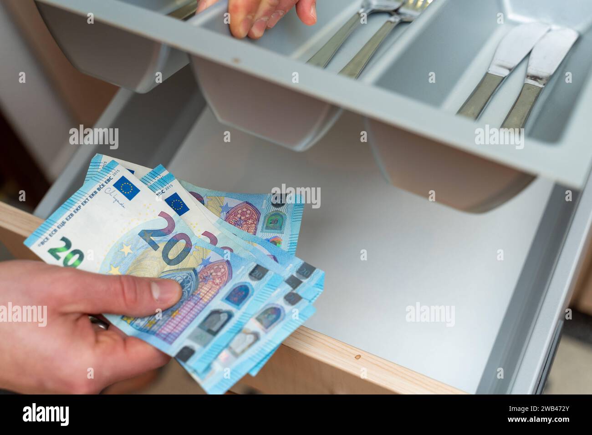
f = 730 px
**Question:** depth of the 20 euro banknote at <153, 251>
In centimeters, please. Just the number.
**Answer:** 49.3

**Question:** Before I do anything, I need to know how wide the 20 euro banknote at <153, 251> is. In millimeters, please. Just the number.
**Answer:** 84

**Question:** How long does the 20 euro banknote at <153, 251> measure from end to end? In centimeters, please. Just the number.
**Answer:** 14.7

